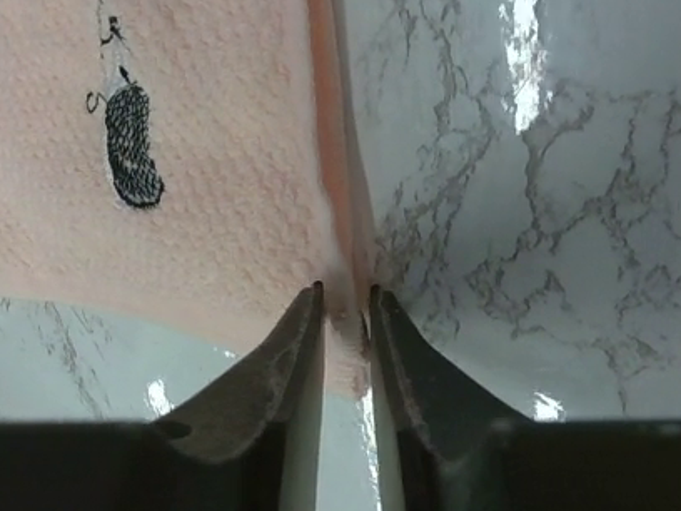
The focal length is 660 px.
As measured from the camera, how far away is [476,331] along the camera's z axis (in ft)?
0.463

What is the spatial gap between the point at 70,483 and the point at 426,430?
0.047m

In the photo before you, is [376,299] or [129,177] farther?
[129,177]

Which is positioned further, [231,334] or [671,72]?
[231,334]

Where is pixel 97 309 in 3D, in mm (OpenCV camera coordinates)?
(-84, 19, 230)

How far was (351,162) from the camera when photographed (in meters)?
0.141

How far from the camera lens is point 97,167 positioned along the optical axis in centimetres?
17.8

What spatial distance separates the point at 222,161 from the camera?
0.154m

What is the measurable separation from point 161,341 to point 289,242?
0.084 m

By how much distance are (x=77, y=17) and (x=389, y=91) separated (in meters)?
0.087

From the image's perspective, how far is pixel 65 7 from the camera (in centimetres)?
16.2

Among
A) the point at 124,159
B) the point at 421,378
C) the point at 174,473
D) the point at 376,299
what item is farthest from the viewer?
the point at 124,159

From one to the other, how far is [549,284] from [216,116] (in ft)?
0.269

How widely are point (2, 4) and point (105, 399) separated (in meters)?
0.148

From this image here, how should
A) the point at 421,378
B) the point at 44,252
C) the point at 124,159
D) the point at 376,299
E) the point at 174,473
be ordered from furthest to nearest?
the point at 44,252, the point at 124,159, the point at 376,299, the point at 421,378, the point at 174,473

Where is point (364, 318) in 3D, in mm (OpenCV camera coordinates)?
(6, 14, 153)

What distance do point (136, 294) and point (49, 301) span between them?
0.075 metres

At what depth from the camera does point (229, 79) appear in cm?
14.1

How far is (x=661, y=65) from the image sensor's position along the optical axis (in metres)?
0.099

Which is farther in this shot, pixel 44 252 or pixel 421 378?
pixel 44 252

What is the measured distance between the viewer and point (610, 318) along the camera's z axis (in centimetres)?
12.2

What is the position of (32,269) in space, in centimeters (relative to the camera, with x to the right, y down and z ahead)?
(-10.2, 0.4, 21.8)

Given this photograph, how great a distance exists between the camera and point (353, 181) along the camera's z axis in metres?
0.143
